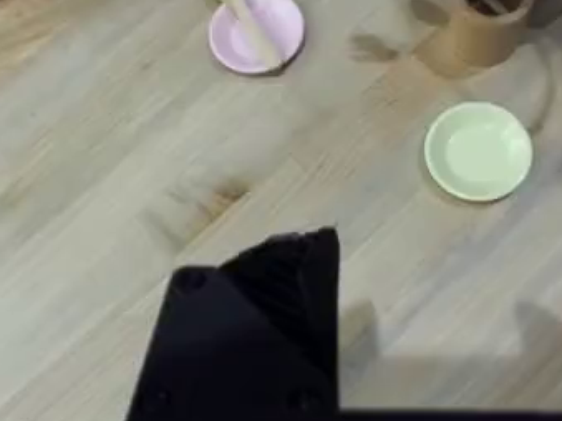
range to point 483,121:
0.45 meters
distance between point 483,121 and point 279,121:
0.16 meters
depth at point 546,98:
0.45 meters
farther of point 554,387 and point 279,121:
point 279,121
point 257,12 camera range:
0.51 meters
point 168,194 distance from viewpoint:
0.48 meters
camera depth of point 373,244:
0.44 meters
